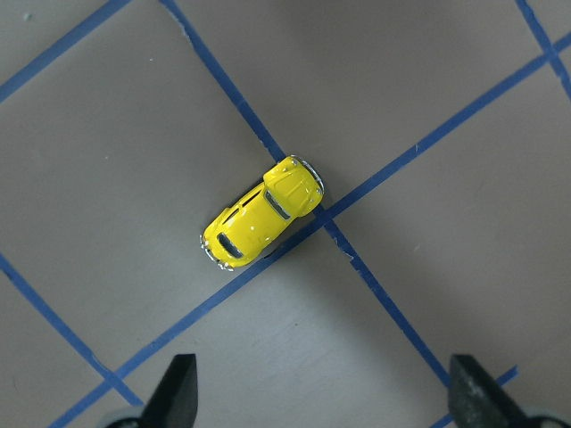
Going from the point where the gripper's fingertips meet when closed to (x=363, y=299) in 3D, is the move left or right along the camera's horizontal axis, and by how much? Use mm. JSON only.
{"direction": "right", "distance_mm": 54}

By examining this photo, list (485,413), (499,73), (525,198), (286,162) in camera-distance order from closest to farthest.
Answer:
(485,413) → (286,162) → (499,73) → (525,198)

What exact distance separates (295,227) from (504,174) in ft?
0.62

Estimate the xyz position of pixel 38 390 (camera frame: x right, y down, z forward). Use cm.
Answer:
(-21.7, 15.3, 35.5)

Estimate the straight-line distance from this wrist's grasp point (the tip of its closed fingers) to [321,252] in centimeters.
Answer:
20.0

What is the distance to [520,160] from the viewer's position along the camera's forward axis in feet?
1.18

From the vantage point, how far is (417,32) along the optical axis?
331mm

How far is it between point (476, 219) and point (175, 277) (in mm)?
268

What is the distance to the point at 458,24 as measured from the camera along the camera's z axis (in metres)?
0.33

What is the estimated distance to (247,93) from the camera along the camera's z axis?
1.077 feet

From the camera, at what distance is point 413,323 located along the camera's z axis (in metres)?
0.38

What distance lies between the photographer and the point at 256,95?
329 millimetres

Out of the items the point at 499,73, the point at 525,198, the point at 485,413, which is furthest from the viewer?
the point at 525,198

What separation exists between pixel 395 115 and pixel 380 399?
0.26 metres

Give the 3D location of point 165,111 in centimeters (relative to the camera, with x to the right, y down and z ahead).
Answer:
(-9.8, -8.1, 32.5)

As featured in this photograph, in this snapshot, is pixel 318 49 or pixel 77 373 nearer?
pixel 318 49

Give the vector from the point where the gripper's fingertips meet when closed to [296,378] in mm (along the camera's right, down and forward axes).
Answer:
(-5, 93, 217)

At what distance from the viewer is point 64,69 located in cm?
31.2

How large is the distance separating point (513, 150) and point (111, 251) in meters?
0.35

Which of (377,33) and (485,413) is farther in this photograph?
(377,33)

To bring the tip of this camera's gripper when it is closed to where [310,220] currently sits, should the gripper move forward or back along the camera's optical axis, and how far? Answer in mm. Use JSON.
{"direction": "forward", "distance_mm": 191}

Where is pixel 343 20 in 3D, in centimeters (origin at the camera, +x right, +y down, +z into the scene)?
(4.3, -15.2, 32.5)

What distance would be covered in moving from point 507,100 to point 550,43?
0.06 metres

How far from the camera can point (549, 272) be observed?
1.252 ft

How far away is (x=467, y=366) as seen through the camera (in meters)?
0.13

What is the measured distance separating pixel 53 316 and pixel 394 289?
0.29 metres

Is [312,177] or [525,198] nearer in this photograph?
[312,177]
